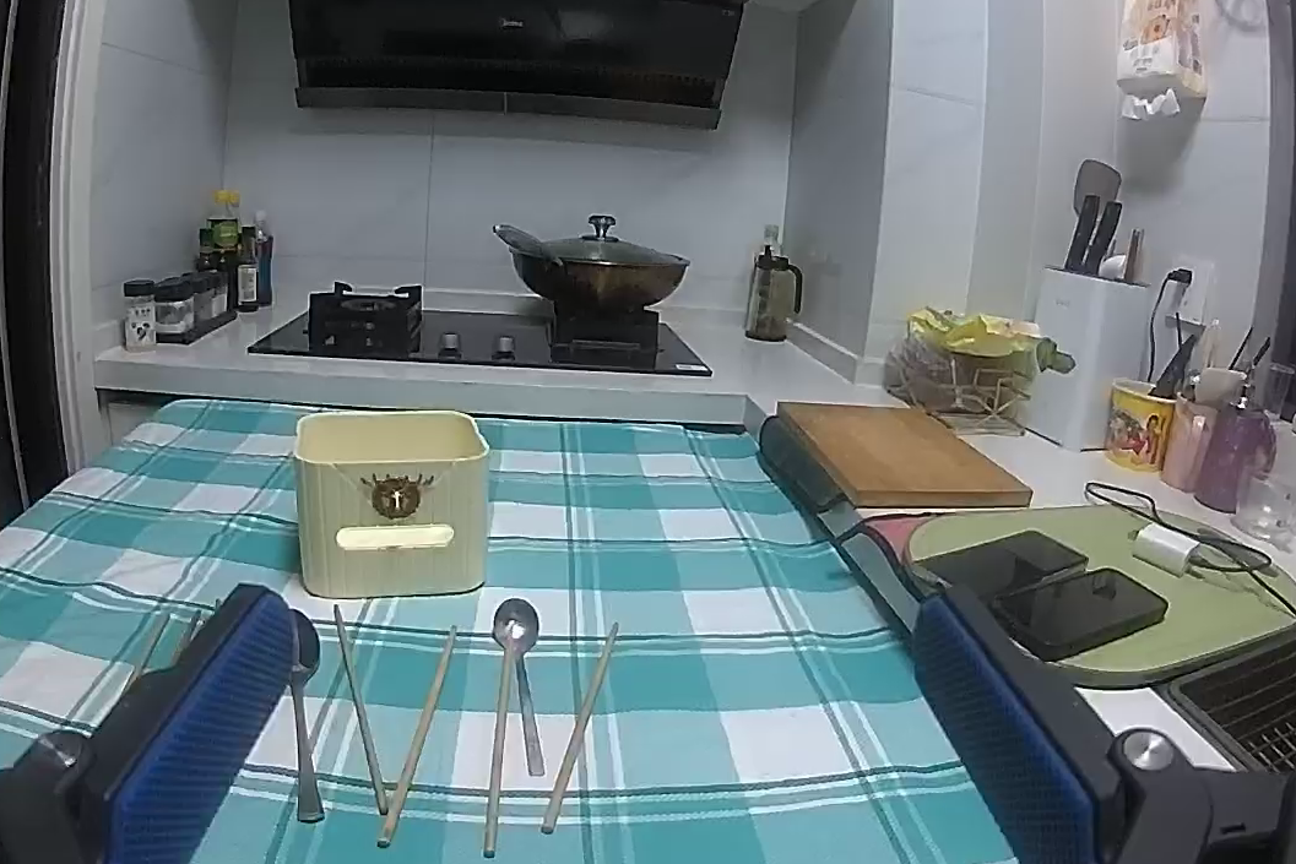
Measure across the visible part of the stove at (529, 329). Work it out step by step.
Real size ≈ 71.9 cm
Endpoints: (297, 318), (679, 337)
Size in the image = √((679 − 297)² + (337 − 318)²) = 382 px
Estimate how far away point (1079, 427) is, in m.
0.900
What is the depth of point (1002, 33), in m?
1.048
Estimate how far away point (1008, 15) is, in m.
1.021
